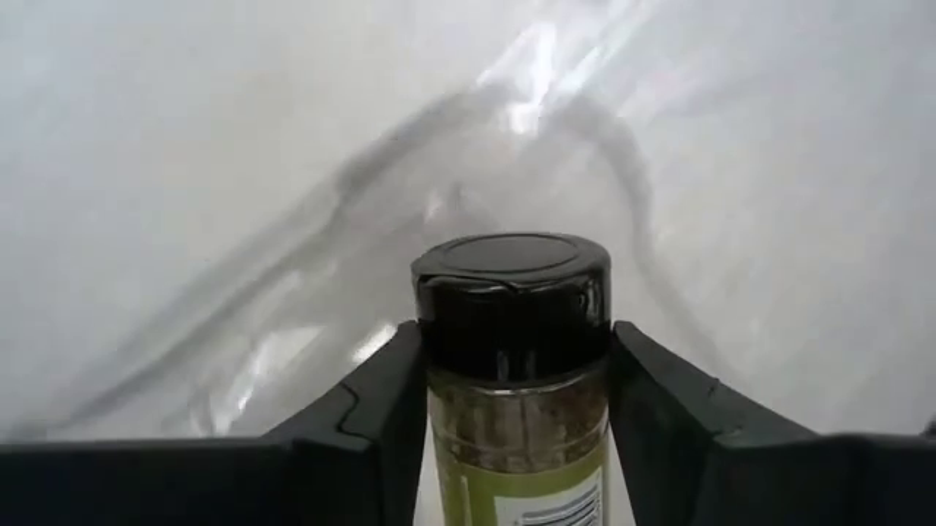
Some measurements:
[request] For the TCP to reach the black lid at (512,285), what translation is needed in the TCP frame in inches?
[reply] left 0.1 inches; up 0.9 inches; back 0.7 inches
